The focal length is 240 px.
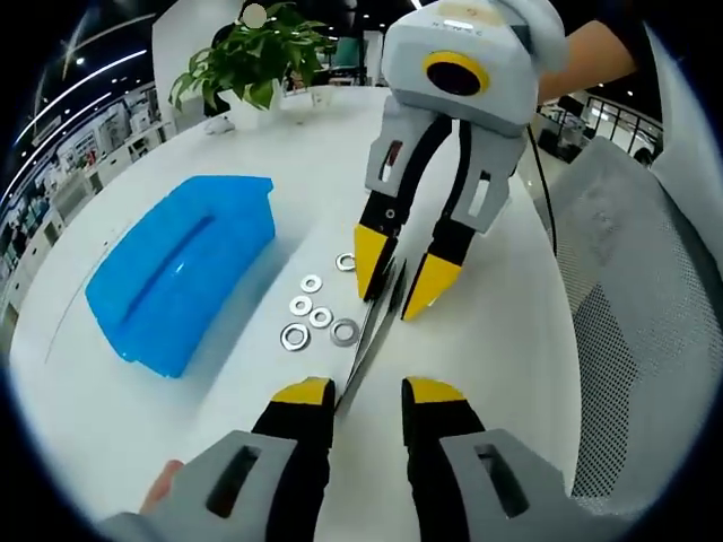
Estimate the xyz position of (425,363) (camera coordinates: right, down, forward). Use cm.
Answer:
(3.5, 5.4, 13.1)

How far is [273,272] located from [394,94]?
5.84 inches

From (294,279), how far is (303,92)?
55.17 inches

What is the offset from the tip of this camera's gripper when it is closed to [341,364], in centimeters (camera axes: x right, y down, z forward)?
(-1.7, -0.5, 1.5)

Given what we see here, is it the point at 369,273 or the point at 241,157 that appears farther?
the point at 241,157

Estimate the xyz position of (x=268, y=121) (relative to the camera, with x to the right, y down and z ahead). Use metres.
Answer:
(-0.256, -0.396, 0.497)

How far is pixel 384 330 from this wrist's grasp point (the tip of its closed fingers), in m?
0.038

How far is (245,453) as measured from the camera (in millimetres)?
50

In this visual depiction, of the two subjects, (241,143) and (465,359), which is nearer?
(465,359)

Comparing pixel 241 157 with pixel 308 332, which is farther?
pixel 241 157

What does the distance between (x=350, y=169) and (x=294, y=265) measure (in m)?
0.176

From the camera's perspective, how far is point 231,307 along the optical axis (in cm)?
15.1

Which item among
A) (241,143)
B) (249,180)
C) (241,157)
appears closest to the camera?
(249,180)

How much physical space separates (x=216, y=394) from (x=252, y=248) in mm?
113

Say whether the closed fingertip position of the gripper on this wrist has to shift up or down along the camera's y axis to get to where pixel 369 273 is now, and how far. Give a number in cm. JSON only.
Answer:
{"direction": "up", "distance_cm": 5.7}

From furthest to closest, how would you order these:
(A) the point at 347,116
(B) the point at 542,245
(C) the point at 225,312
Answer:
(A) the point at 347,116, (B) the point at 542,245, (C) the point at 225,312

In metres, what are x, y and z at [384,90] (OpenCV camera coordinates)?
(0.107, -1.026, 1.063)

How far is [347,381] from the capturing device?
0.405ft

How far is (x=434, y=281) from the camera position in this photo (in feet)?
0.429

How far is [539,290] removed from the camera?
168 mm

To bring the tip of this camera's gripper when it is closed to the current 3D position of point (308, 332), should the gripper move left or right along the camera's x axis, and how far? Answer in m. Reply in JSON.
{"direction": "left", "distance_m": 0.039}

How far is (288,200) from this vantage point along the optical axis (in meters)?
0.242

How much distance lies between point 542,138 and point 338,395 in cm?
509.3

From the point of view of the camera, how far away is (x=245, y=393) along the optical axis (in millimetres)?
113

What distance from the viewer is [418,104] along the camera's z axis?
0.340ft

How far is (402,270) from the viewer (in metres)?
0.178

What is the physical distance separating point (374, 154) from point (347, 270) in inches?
3.40
